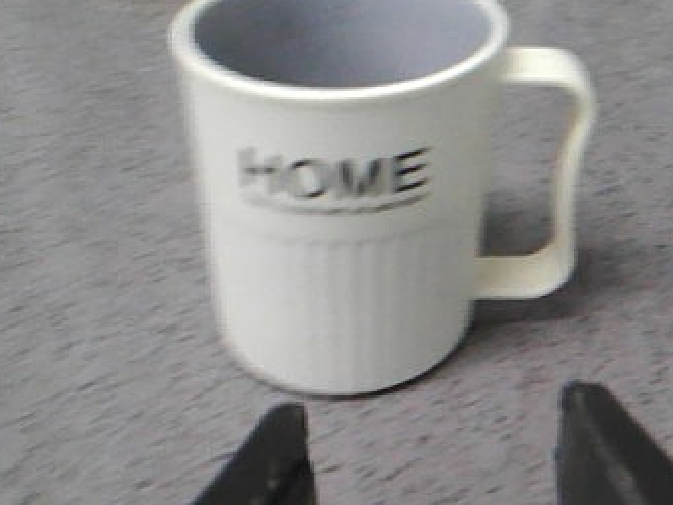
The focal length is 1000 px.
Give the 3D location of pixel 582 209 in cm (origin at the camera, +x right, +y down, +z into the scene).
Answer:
(8.9, -1.5, 35.5)

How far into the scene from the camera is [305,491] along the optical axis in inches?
3.96

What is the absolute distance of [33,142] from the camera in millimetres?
398

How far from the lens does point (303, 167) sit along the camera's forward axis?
236mm

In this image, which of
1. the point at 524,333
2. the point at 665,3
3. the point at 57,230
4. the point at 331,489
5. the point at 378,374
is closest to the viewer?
the point at 331,489

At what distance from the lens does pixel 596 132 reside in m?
0.398

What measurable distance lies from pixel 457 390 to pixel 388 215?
6.6 cm

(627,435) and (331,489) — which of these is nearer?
(627,435)

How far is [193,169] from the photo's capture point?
0.382 meters

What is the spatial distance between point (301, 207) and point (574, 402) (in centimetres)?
14.2

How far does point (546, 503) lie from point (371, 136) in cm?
10.3

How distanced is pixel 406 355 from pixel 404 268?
3.2 centimetres

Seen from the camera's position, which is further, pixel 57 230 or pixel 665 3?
pixel 665 3

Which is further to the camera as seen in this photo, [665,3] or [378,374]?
[665,3]

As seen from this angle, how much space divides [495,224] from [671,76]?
0.479 feet

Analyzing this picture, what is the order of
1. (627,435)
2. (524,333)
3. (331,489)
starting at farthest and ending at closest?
1. (524,333)
2. (331,489)
3. (627,435)

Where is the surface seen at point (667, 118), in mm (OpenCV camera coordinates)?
(138, -56, 406)

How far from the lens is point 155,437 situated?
27.5 cm

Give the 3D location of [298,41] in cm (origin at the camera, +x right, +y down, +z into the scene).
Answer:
(-1.1, -6.2, 29.1)

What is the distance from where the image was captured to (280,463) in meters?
0.098

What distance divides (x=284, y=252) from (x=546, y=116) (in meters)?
0.193

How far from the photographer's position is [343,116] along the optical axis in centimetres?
22.5

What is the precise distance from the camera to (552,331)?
11.93 inches
